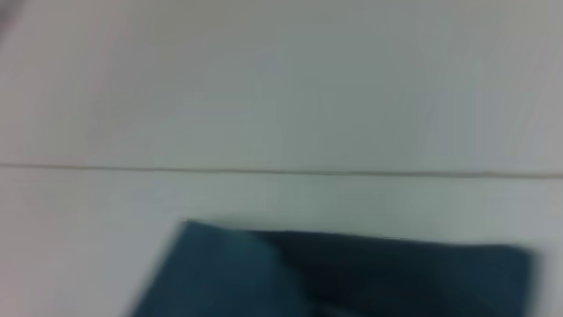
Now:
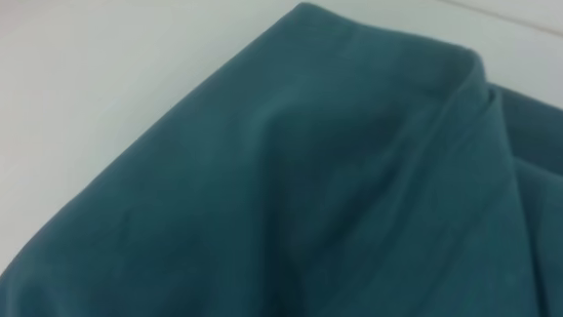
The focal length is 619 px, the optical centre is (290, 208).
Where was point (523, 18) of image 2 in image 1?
[366, 162]
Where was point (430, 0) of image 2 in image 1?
[297, 169]
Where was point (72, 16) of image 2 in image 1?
[48, 276]
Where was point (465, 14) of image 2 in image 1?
[324, 173]
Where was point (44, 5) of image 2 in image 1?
[27, 273]
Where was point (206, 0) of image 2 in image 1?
[140, 227]
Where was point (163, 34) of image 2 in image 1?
[115, 267]
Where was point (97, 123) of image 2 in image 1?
out of view
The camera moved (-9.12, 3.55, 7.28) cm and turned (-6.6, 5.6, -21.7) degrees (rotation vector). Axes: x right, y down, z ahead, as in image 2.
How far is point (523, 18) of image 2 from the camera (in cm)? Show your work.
In image 1: (366, 162)
Lens distortion: small
Without the rotation = (366, 162) rotated by (6.6, -5.6, 21.7) degrees = (332, 112)
Shift in x = 332 - 523 = -191 px
Pixels from centre = 332 - 290 = 42 px
Depth = (focal length * move right - pixels from centre * move ahead) / shift = (619 * (-9.12) - 42 * 7.28) / (-191) = (-5645.28 - 305.76) / (-191) = -5951.04 / (-191) = 31.2 cm
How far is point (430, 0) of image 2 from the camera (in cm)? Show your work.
In image 1: (297, 169)
Lens distortion: small
Without the rotation = (297, 169) rotated by (6.6, -5.6, 21.7) degrees = (265, 92)
Shift in x = 265 - 430 = -165 px
Pixels from centre = 265 - 290 = -25 px
Depth = (focal length * move right - pixels from centre * move ahead) / shift = (619 * (-9.12) - (-25) * 7.28) / (-165) = (-5645.28 - (-182)) / (-165) = -5463.28 / (-165) = 33.1 cm
